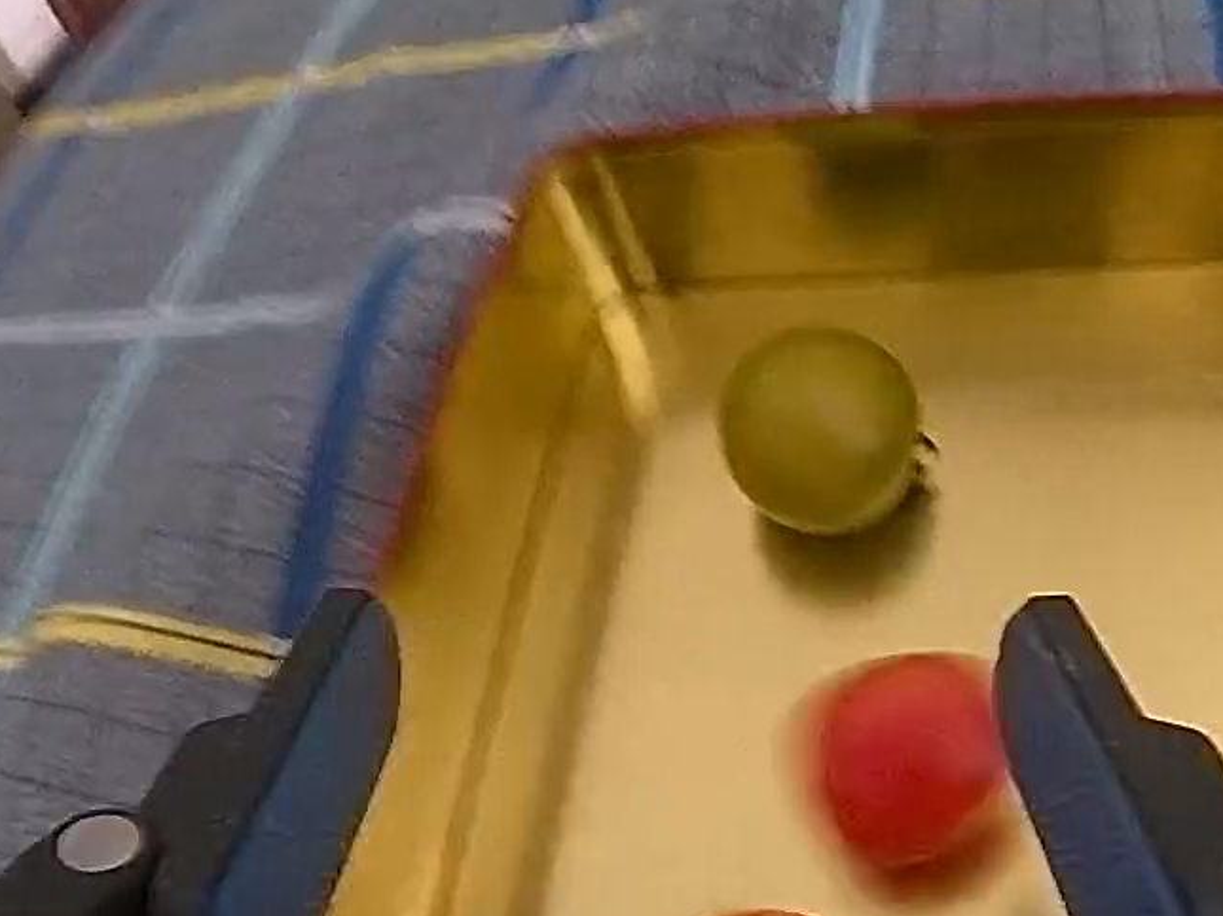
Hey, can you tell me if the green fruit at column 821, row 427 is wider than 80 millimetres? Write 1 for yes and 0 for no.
0
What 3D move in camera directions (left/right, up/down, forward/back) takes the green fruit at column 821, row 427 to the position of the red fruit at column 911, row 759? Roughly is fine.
11 millimetres right, 47 millimetres down, 35 millimetres back
